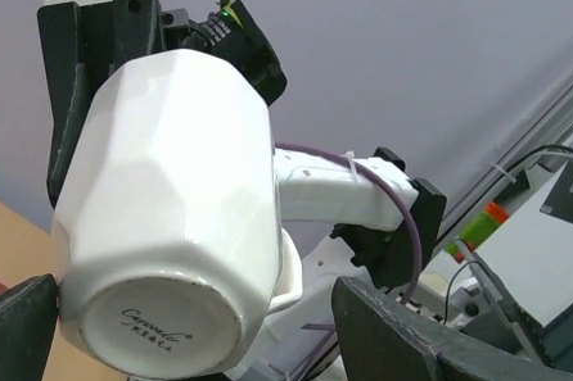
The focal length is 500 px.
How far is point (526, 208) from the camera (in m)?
3.199
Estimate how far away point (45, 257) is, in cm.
76.7
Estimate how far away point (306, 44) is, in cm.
72.5
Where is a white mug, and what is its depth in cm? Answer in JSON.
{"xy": [175, 254], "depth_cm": 13.0}
